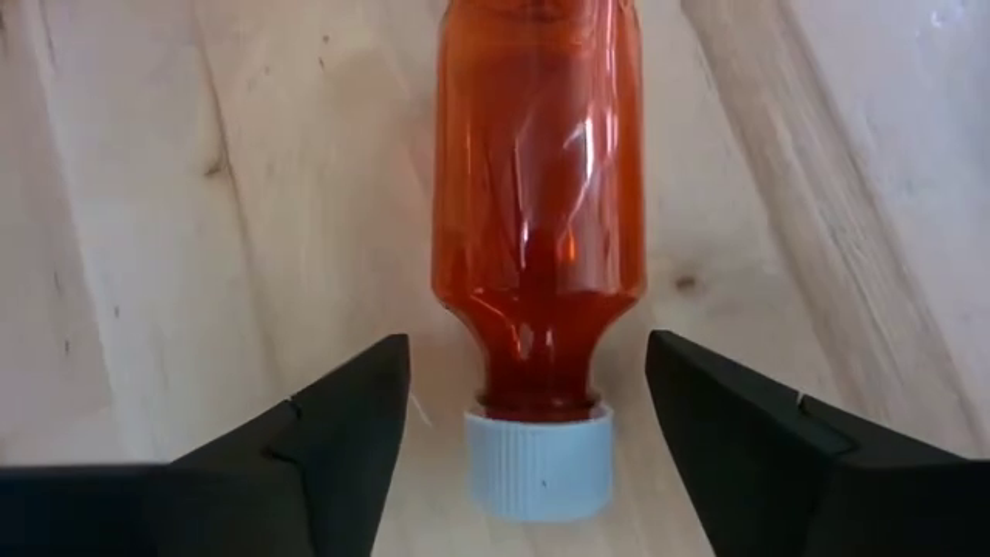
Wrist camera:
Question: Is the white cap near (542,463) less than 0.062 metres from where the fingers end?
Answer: yes

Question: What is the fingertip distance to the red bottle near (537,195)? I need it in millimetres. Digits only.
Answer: 38

